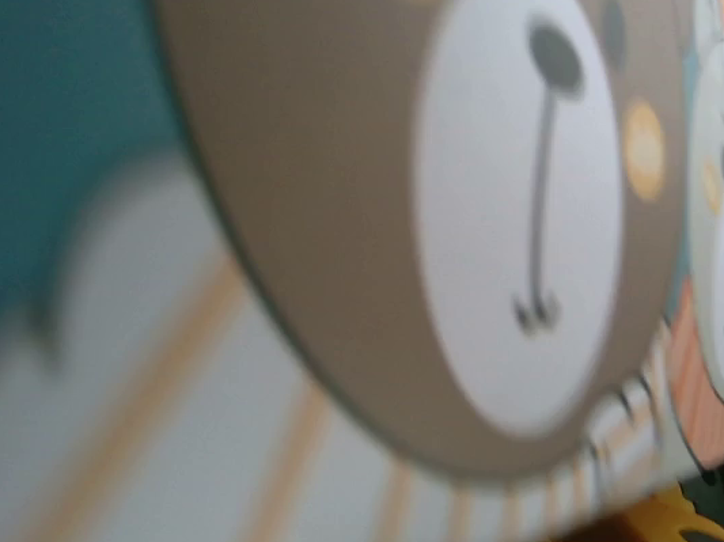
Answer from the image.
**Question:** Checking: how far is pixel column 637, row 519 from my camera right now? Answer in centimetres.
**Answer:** 6.5

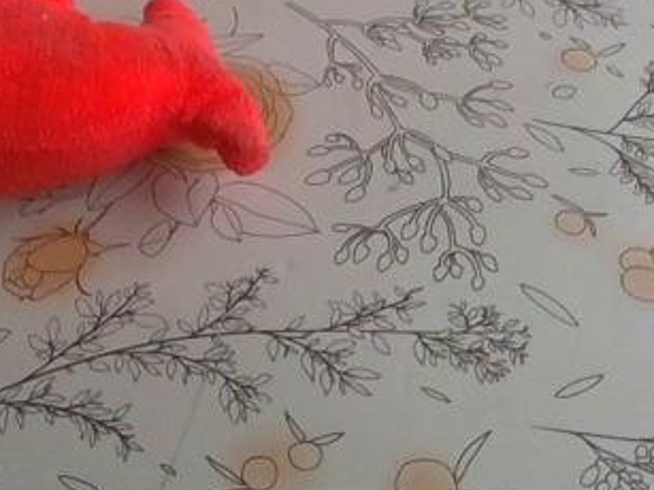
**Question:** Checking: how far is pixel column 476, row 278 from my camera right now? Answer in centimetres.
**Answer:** 18.4

